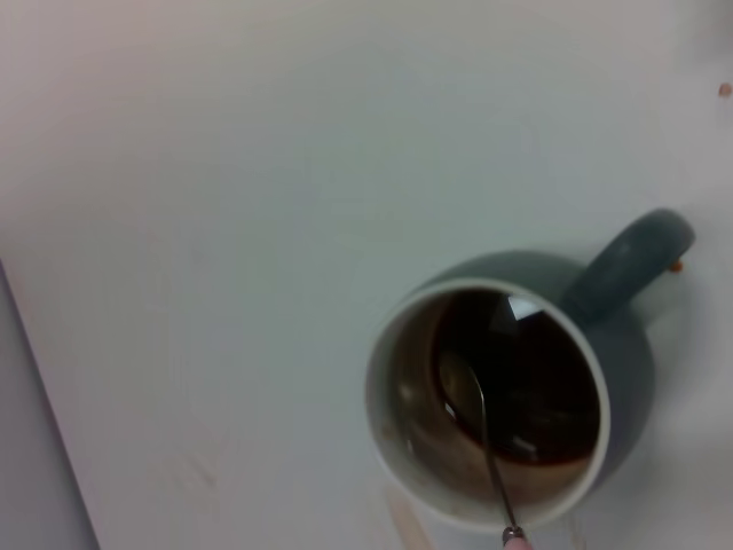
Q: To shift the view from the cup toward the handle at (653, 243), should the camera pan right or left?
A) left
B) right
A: B
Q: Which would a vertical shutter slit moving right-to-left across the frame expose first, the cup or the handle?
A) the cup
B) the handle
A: B
